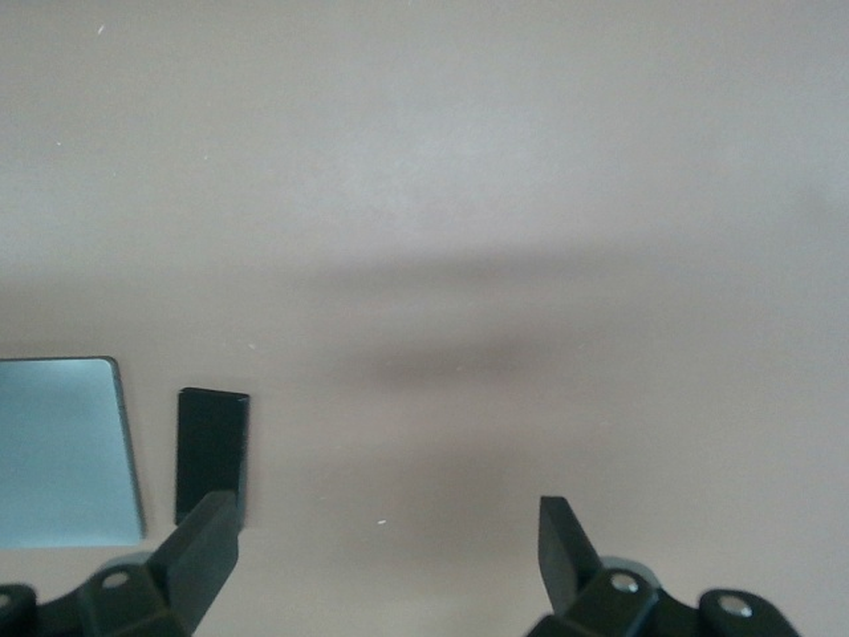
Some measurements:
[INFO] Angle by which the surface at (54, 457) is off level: 1 degree
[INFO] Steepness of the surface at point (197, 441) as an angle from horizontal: 1 degree
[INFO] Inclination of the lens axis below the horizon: 79 degrees
